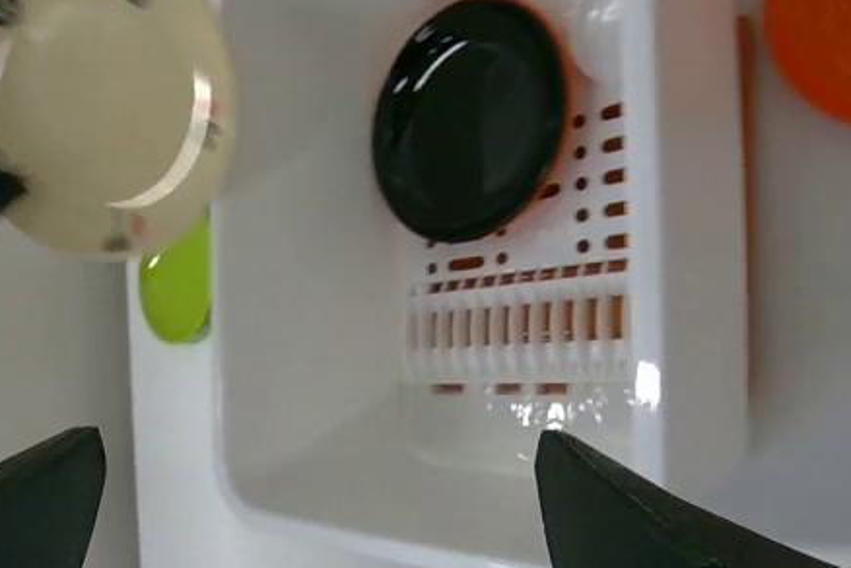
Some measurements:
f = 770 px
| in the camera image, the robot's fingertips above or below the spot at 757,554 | above |
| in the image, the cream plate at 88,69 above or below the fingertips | above |
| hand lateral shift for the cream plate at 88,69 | left: 117 millimeters |
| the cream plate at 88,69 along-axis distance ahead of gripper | 251 millimeters |
